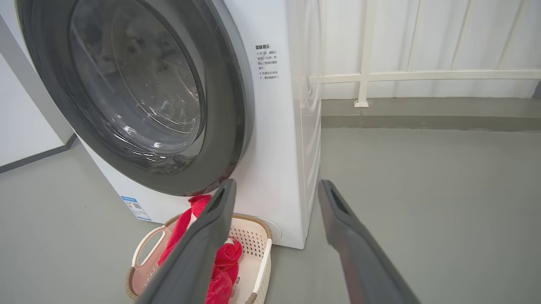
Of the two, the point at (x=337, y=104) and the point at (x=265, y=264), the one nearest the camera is the point at (x=265, y=264).
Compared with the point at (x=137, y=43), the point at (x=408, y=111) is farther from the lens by 26.3 inches.
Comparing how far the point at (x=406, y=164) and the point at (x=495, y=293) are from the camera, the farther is the point at (x=406, y=164).
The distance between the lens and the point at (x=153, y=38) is 13.7 inches.
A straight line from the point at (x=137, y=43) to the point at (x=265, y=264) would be 18.5 inches long.
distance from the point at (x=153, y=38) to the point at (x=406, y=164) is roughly 34.8 inches
